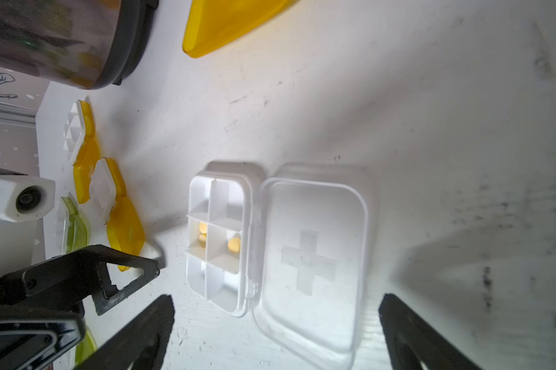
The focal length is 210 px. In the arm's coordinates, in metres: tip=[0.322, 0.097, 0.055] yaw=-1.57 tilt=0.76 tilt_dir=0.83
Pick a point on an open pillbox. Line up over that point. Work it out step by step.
Open pillbox: pixel (219, 240)
Spot straight below the gripper: (318, 275)
Error right in the picture ≈ -0.083 m
Error up in the picture ≈ 0.010 m
Picture right, in the arm's axes = (cos(yaw), sin(yaw)) = (cos(-1.57), sin(-1.57)) = (0.001, -1.000)
Picture up, in the arm's axes = (-sin(yaw), cos(yaw)) = (1.000, 0.001)
Move = error right * picture right + error up * picture up = -0.083 * (0.001, -1.000) + 0.010 * (1.000, 0.001) = (0.010, 0.083) m
Goal = tip + move = (0.322, 0.097) + (0.010, 0.083) = (0.332, 0.180) m
Distance to move = sqrt(0.010^2 + 0.083^2) = 0.084 m
Lined up to begin with (within 0.02 m)? 0.084 >= 0.02, so no
